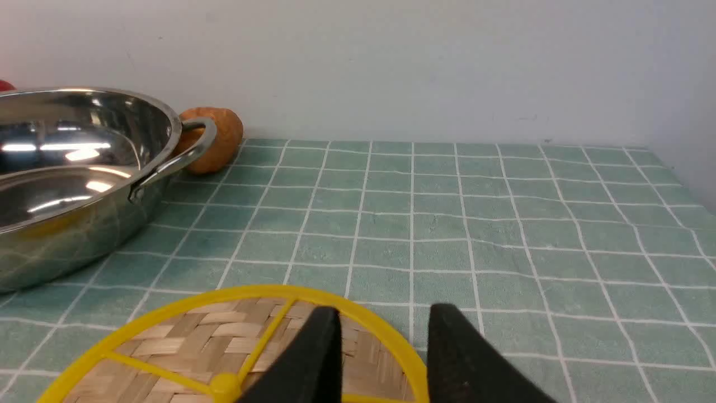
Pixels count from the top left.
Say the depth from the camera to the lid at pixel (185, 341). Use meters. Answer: 0.30
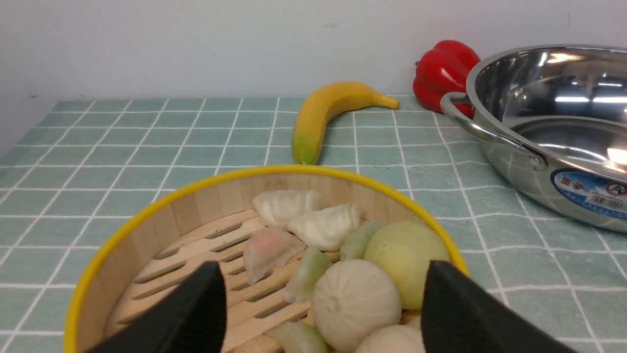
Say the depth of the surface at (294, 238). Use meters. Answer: 0.32
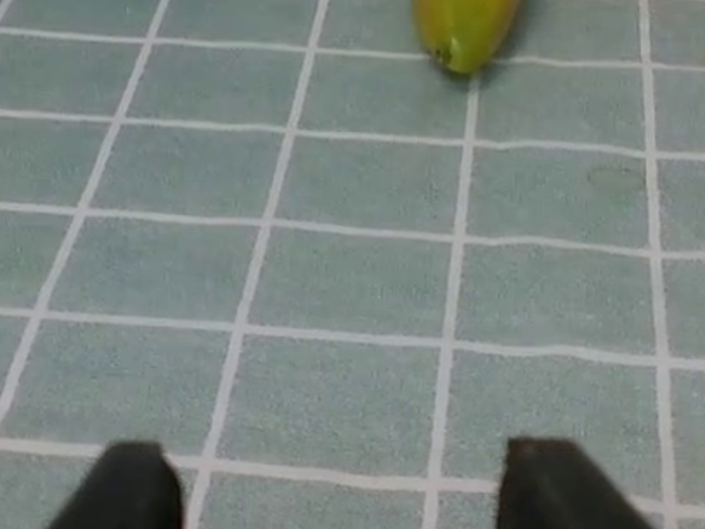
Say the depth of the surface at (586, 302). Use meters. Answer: 0.35
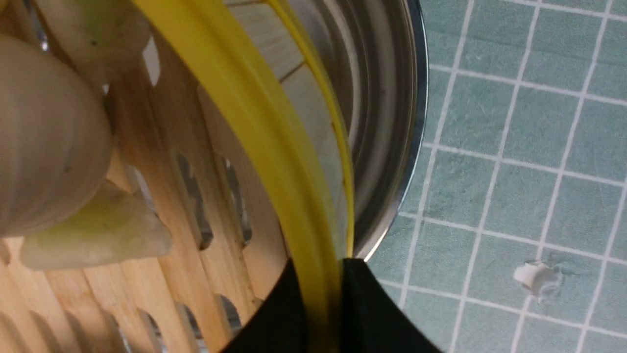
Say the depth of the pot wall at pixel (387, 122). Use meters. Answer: 0.24
